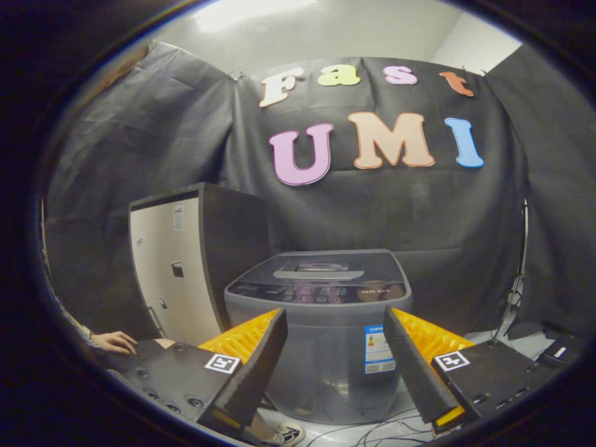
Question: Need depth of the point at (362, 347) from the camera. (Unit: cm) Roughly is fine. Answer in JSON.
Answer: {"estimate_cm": 28}

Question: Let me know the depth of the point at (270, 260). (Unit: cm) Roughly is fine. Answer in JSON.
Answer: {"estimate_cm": 58}

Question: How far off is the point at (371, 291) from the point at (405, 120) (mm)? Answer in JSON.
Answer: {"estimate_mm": 797}

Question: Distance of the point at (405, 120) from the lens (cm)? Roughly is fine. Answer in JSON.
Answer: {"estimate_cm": 67}

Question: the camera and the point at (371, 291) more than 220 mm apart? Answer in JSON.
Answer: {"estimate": true}

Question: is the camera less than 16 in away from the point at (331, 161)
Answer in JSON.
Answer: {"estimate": false}

